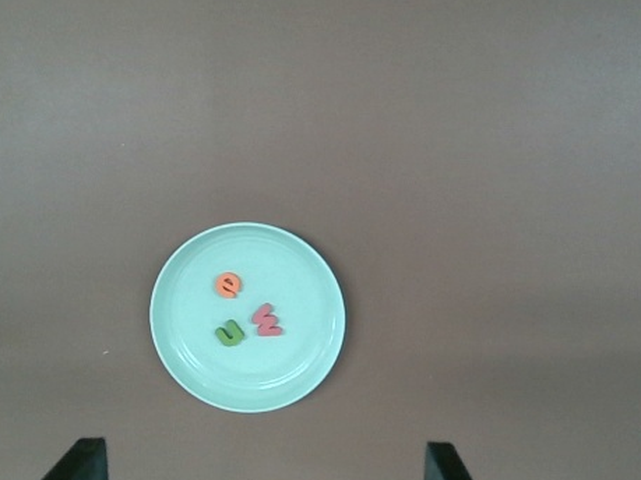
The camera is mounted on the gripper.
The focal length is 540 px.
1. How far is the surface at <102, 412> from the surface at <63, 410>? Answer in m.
approx 0.045 m
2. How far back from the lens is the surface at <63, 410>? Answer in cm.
The surface at <63, 410> sits about 58.9 cm away.
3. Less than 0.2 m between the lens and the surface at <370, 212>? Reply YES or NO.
NO
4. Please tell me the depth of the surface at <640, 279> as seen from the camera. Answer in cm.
55.3 cm or so.
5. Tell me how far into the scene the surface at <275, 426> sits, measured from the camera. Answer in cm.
I'd say 58.3 cm.
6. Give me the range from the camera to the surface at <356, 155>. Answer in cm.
That's 54.7 cm.
